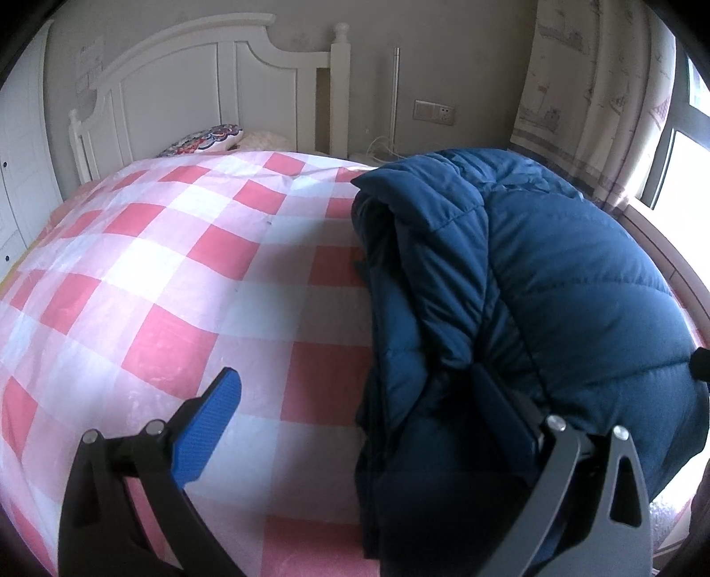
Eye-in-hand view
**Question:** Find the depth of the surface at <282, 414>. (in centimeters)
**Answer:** 14

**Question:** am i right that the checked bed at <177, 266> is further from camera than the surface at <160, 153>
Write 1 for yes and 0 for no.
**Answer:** 0

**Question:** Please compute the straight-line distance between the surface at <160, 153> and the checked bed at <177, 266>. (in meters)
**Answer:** 0.87

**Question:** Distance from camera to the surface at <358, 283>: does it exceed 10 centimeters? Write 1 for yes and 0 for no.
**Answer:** 1

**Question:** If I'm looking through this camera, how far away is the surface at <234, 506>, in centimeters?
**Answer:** 10

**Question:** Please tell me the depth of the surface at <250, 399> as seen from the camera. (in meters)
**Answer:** 0.15

